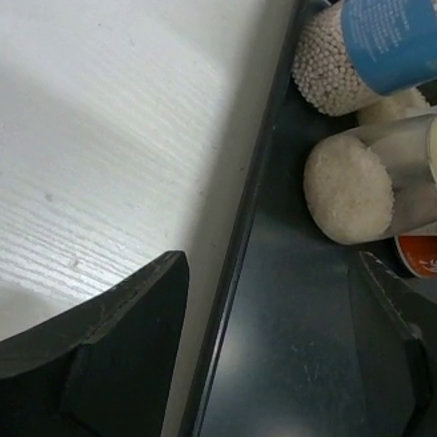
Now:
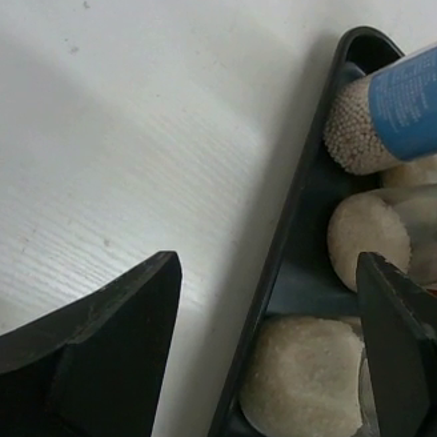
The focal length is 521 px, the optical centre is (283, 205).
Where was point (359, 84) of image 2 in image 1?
[329, 12]
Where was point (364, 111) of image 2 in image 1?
[337, 40]
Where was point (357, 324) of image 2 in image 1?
[344, 274]
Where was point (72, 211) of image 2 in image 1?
[3, 160]
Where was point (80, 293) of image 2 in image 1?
[20, 258]
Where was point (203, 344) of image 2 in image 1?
hidden
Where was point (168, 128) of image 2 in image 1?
[114, 63]
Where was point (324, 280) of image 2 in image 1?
[303, 231]
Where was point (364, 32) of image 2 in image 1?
out of view
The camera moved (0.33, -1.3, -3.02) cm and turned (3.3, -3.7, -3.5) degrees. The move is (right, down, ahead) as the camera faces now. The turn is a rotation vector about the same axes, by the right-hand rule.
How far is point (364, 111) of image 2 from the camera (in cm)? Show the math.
Same point in image 1: (337, 40)
Lens distortion: small
With the camera's turn undone = (337, 40) rotated by (-3.3, 3.7, 3.5) degrees = (379, 76)
Shift in y = 76 − 111 = -35 px
Pixels from centre = 76 − 205 = -129 px
Depth = (focal length × move down − pixels from centre × move ahead) ÷ shift = (521 × (-1.3) − (-129) × (-3.02)) ÷ (-35) = (-677.3 − 389.58) ÷ (-35) = -1066.88 ÷ (-35) = 30.5 cm
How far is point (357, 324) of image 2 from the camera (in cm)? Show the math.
Same point in image 1: (344, 274)
Lens distortion: small
With the camera's turn undone = (344, 274) rotated by (-3.3, 3.7, 3.5) degrees = (374, 310)
Shift in x = 374 − 357 = 17 px
Pixels from centre = 374 − 283 = 91 px
Depth = (focal length × move right − pixels from centre × move ahead) ÷ shift = (521 × 0.33 − 91 × (-3.02)) ÷ 17 = (171.93 − (-274.82)) ÷ 17 = 446.75 ÷ 17 = 26.3 cm
